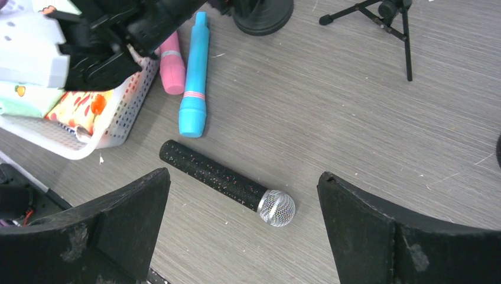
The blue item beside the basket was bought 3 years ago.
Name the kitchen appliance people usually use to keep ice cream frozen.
A freezer

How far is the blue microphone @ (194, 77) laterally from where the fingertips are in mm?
85 mm left

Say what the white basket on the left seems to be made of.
Plastic

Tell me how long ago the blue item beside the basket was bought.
3 years ago

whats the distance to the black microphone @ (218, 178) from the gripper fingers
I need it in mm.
About 240 mm

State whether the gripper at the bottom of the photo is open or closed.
Open

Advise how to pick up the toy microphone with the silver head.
Grip it gently around the middle of its handle and lift it straight up.

